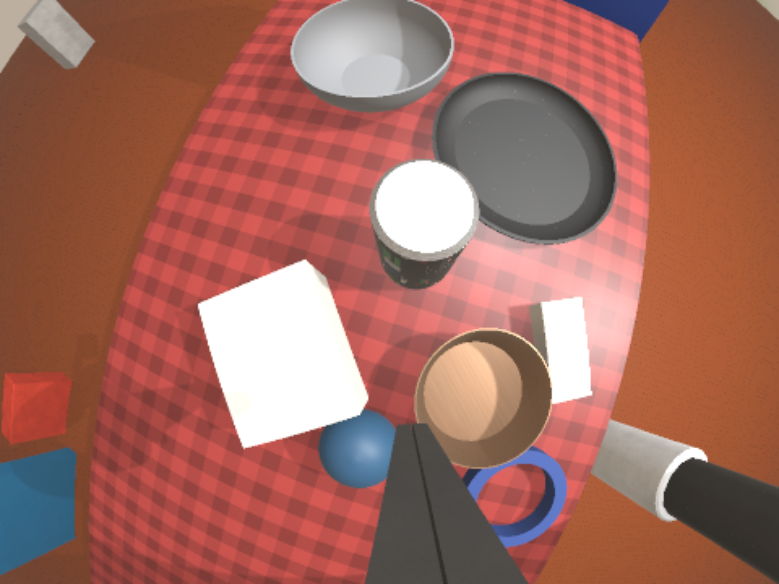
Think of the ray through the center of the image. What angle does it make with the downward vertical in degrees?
8 degrees
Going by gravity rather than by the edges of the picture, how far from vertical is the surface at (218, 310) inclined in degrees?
90 degrees
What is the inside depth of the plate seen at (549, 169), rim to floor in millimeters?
20 mm
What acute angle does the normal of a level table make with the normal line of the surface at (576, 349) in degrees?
0 degrees
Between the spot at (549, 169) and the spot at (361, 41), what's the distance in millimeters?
258 mm
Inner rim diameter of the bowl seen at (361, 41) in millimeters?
156 mm
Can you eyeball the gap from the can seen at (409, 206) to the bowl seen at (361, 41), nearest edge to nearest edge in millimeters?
97 mm
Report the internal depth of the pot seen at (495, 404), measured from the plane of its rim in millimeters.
47 mm
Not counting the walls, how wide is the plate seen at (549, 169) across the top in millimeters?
193 mm
